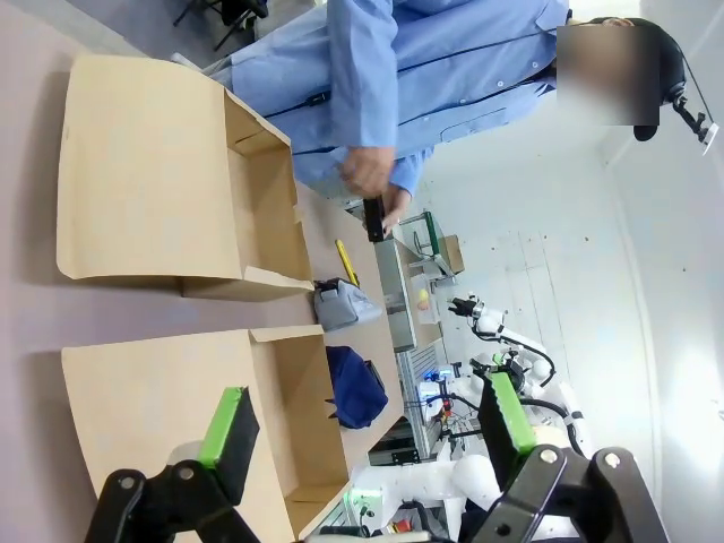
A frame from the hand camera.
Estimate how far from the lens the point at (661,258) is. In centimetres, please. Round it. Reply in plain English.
The camera sees the point at (661,258) at a depth of 281 centimetres.

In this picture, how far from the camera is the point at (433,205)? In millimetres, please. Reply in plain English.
The point at (433,205) lies at roughly 3966 millimetres from the camera.

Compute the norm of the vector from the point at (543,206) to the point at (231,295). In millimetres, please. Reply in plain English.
The distance from the point at (543,206) to the point at (231,295) is 3714 millimetres.

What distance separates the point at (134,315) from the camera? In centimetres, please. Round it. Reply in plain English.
The range from the camera to the point at (134,315) is 36 centimetres.

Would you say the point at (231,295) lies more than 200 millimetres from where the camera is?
yes

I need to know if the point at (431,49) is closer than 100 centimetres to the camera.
yes

